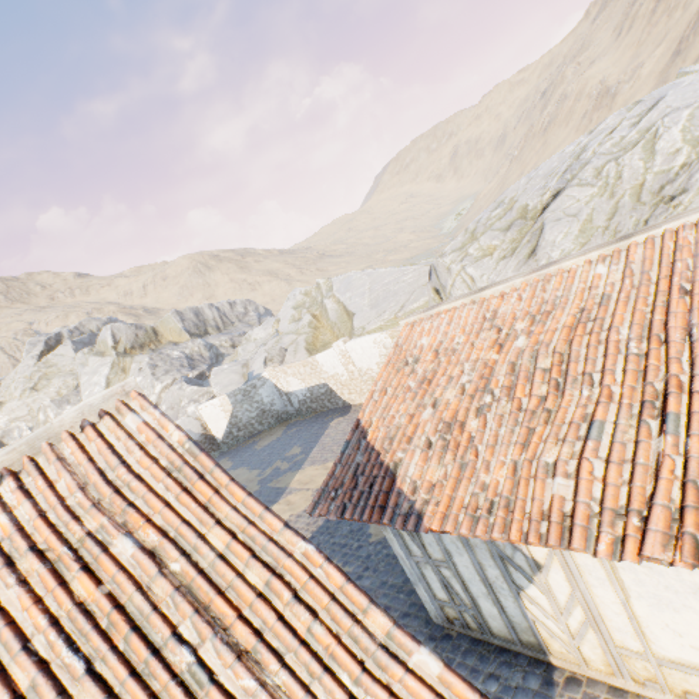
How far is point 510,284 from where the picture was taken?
7421 millimetres

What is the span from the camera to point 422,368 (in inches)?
297

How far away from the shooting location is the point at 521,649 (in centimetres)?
647

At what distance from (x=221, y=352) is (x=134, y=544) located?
4188 cm

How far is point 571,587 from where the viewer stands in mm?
5337

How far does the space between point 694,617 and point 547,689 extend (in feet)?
7.90

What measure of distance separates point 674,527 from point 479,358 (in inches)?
136

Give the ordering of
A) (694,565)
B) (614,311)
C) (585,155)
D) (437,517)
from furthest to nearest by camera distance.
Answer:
(585,155), (614,311), (437,517), (694,565)

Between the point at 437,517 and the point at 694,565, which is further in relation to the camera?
the point at 437,517

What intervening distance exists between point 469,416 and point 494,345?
4.45 ft

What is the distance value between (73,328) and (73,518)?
63284mm

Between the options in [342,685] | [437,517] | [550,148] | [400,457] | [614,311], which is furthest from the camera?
[550,148]

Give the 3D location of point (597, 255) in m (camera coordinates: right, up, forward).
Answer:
(3.32, 1.25, 6.49)

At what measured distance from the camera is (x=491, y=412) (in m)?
5.71

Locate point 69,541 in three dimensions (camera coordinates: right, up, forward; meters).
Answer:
(-2.22, -1.52, 3.37)

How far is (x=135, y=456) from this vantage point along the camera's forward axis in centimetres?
402

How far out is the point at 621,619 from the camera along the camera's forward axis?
5.14 m

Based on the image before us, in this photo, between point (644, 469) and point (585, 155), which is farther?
point (585, 155)

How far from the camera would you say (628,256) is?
600cm

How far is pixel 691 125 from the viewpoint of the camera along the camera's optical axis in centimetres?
1424

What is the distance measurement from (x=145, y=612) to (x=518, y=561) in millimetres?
4531

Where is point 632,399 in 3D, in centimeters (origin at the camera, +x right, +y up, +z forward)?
(269, -49, 456)

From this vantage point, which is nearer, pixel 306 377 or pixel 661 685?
pixel 661 685
